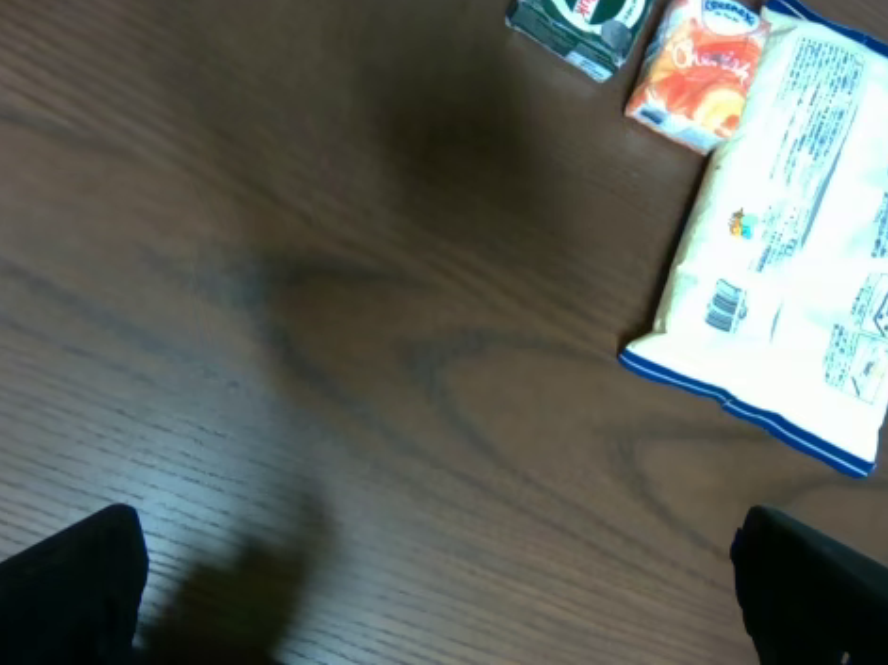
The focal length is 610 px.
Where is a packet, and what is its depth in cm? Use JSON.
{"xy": [704, 51], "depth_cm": 30.1}
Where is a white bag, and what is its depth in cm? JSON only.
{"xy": [775, 338], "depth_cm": 29.3}
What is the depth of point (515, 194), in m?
0.305
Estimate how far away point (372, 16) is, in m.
0.292
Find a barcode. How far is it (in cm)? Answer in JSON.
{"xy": [724, 309], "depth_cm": 29.5}
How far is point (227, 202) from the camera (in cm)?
27.0
